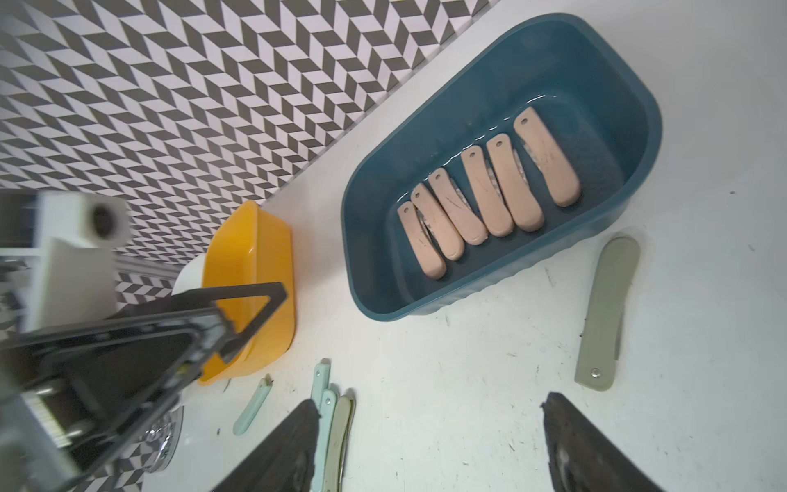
For alignment with the blue storage box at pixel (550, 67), the direction of travel is right.
Aligning the fingers with the blue storage box, as seen in the wrist camera, takes a vertical move of 11.4 cm up.
The fingertips would come level with the blue storage box after a forward move of 21.6 cm.
